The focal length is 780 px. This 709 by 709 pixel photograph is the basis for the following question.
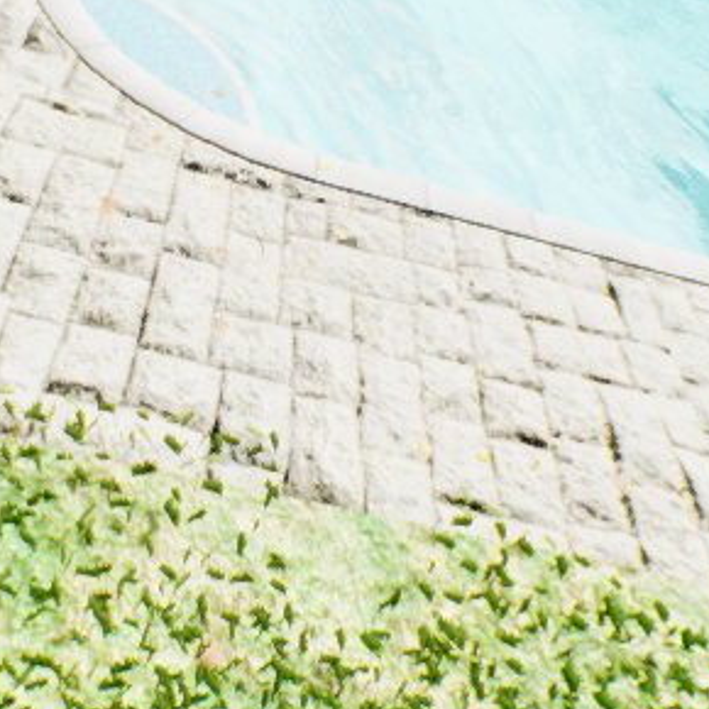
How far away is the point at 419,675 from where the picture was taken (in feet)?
11.8

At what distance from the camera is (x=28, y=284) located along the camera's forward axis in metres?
3.98

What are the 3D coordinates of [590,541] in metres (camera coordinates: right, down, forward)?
(1.17, 0.89, 4.38)

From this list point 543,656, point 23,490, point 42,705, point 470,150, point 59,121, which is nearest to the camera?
point 42,705

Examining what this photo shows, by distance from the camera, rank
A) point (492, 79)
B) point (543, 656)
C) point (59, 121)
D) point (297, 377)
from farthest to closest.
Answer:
point (492, 79)
point (59, 121)
point (297, 377)
point (543, 656)

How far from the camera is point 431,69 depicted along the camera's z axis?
37.9ft

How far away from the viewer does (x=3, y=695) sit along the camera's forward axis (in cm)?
289

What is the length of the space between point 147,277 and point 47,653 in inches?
76.9

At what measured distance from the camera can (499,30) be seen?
1355 centimetres

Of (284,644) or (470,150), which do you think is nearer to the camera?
(284,644)

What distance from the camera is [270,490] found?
3817mm

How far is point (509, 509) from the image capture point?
4.31 meters

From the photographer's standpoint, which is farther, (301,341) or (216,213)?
(216,213)

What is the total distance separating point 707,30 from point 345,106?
28.1 ft

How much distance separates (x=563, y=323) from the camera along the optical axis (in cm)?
535

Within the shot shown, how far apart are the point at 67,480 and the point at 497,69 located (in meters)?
10.9

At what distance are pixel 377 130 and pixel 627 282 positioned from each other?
3487mm

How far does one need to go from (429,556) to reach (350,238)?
2060mm

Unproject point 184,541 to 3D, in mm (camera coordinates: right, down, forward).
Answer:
(-756, 778, 3555)

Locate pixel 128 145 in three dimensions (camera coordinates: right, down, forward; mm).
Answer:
(-1494, -1386, 4874)

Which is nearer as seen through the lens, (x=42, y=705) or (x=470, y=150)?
(x=42, y=705)

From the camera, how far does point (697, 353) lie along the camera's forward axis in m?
5.67

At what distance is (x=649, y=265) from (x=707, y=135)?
8.52 metres
